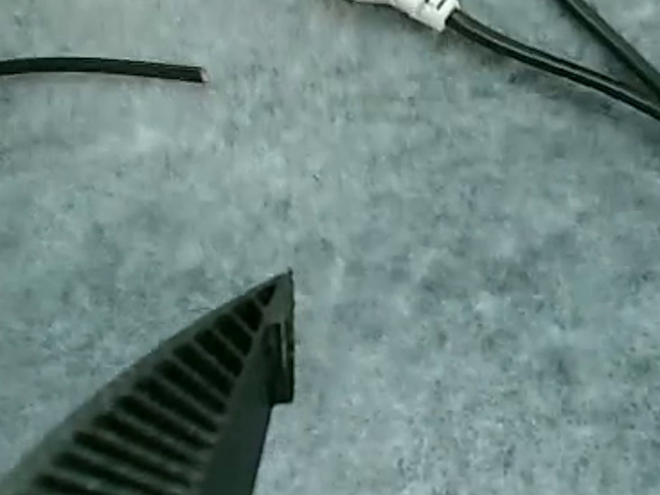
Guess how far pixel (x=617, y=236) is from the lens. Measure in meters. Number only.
0.191
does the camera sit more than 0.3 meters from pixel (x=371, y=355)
No.
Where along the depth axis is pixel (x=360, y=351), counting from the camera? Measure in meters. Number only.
0.200
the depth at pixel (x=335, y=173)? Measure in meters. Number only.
0.208
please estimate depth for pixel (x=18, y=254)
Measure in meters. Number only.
0.224
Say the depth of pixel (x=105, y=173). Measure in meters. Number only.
0.223
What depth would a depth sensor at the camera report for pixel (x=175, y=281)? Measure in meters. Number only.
0.213
